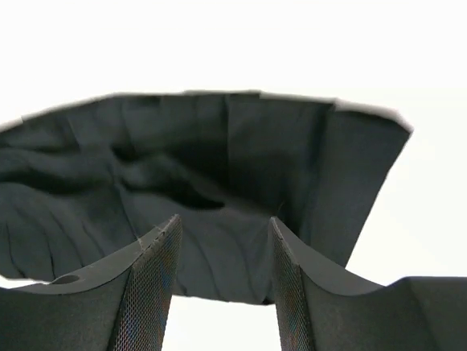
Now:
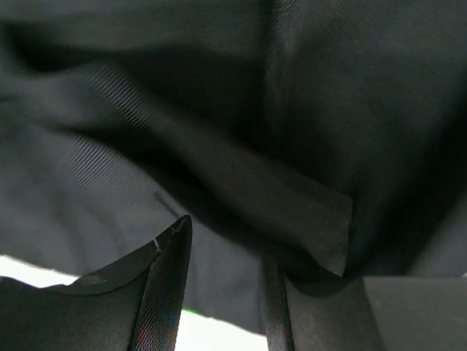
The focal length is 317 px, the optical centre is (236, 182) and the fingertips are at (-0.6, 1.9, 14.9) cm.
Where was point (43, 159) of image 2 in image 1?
[130, 208]
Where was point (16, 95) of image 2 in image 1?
[119, 176]
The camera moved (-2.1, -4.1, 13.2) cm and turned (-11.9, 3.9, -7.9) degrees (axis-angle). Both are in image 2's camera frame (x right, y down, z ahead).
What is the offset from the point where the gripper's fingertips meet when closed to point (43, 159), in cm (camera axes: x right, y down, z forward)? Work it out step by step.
In image 1: (130, 208)
Lens distortion: small
Without the rotation = (130, 208) rotated by (11.9, -3.9, 7.9) degrees = (106, 125)
Disparity in x = 106 - 43 = 63 px
Pixels from centre = 106 - 236 = -130 px
Depth = (focal length * move right - pixels from centre * move ahead) / disparity = (317 * (-2.1) - (-130) * 13.2) / 63 = (-665.7 - (-1716)) / 63 = 1050.3 / 63 = 16.7 cm
Right of the camera = (x - centre x) * depth / focal length = (43 - 236) * 16.7 / 317 = -10.2 cm
Down from the camera = (y - centre y) * depth / focal length = (159 - 182) * 16.7 / 317 = -1.2 cm
From the fingertips = (right, down, depth) - fingertips = (-10.2, -1.2, 16.7) - (-0.6, 1.9, 14.9) = (-9.6, -3.1, 1.8) cm
Between the fingers? no
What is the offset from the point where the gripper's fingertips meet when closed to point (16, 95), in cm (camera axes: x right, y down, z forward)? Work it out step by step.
In image 1: (119, 176)
Lens distortion: small
Without the rotation = (119, 176) rotated by (11.9, -3.9, 7.9) degrees = (96, 89)
Disparity in x = 96 - 16 = 80 px
Pixels from centre = 96 - 236 = -140 px
Depth = (focal length * move right - pixels from centre * move ahead) / disparity = (317 * (-2.1) - (-140) * 13.2) / 80 = (-665.7 - (-1848)) / 80 = 1182.3 / 80 = 14.8 cm
Right of the camera = (x - centre x) * depth / focal length = (16 - 236) * 14.8 / 317 = -10.3 cm
Down from the camera = (y - centre y) * depth / focal length = (95 - 182) * 14.8 / 317 = -4.1 cm
From the fingertips = (right, down, depth) - fingertips = (-10.3, -4.1, 14.8) - (-0.6, 1.9, 14.9) = (-9.7, -6.0, -0.1) cm
Between the fingers? no
